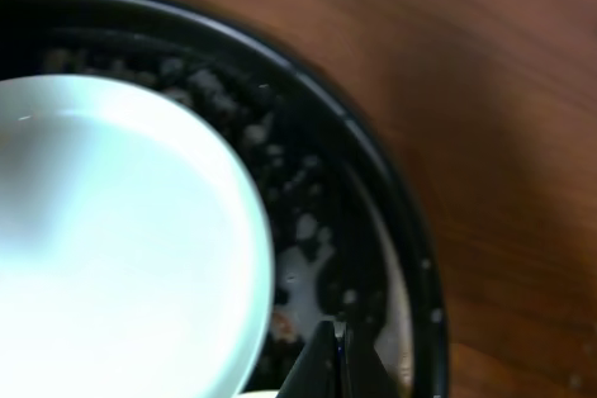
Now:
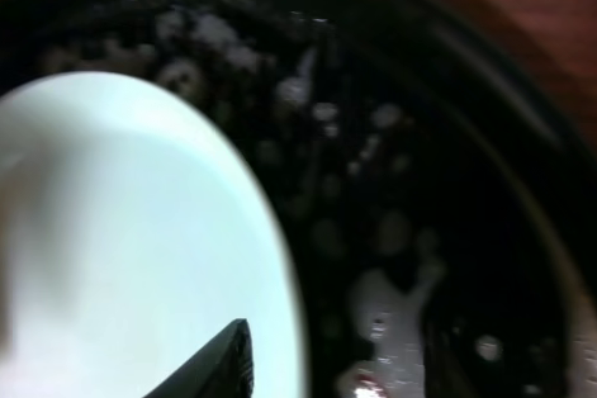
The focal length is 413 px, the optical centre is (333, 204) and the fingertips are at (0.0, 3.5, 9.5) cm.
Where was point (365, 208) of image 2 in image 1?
[291, 209]
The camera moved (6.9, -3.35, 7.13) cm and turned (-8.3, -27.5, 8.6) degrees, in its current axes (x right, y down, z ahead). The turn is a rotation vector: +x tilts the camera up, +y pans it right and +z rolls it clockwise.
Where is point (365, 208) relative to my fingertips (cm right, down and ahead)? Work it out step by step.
Match in image 1: (291, 209)
Lens distortion: small
Corrected for the turn = (291, 209) rotated by (8.3, 27.5, -8.6) degrees = (494, 137)
Parallax in x = 494 - 365 = 129 px
Pixels from centre = 494 - 333 = 161 px
Depth = (focal length · move right - pixels from centre · move ahead) / parallax = (413 · 6.9 - 161 · 7.13) / 129 = (2849.7 - 1147.93) / 129 = 1701.77 / 129 = 13.2 cm
Right of the camera = (x - centre x) · depth / focal length = (365 - 333) · 13.2 / 413 = 1.0 cm
Down from the camera = (y - centre y) · depth / focal length = (208 - 204) · 13.2 / 413 = 0.1 cm
Offset = (right, down, depth) - fingertips = (1.0, 0.1, 13.2) - (0.0, 3.5, 9.5) = (1.0, -3.4, 3.7) cm
Would the fingertips close on that exact spot? no
